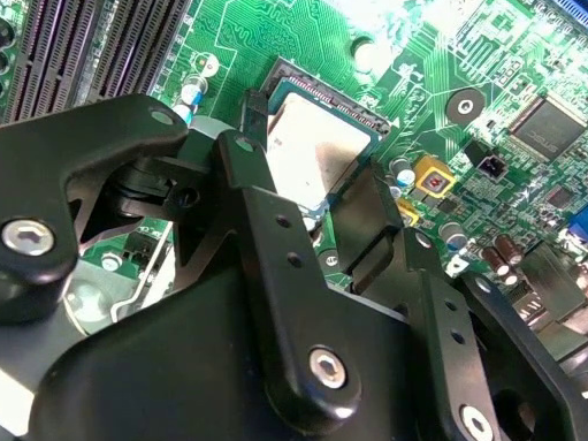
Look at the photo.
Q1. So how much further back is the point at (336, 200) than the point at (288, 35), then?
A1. The point at (336, 200) is farther by 2.8 cm.

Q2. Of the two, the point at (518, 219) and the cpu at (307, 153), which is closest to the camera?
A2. The cpu at (307, 153) is the nearer one.

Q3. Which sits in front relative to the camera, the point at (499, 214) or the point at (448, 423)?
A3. I'd say the point at (448, 423).

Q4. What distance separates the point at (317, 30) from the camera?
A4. The depth is 13.1 cm.

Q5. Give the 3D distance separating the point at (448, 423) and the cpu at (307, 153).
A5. Best guess: 9.6 cm.

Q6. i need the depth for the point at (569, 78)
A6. It's 14.3 cm away.

